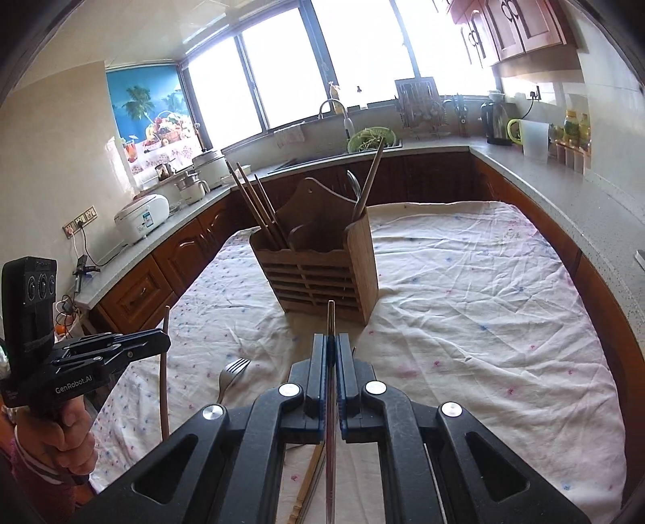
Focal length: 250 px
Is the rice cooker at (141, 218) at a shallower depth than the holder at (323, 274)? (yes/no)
no
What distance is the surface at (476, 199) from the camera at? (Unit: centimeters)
101.7 cm
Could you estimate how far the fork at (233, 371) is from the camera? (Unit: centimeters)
30.0 cm
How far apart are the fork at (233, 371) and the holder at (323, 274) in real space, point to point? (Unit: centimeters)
17.8 cm
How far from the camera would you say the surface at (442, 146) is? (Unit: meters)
0.998 m
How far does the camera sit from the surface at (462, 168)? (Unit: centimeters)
102.3 cm
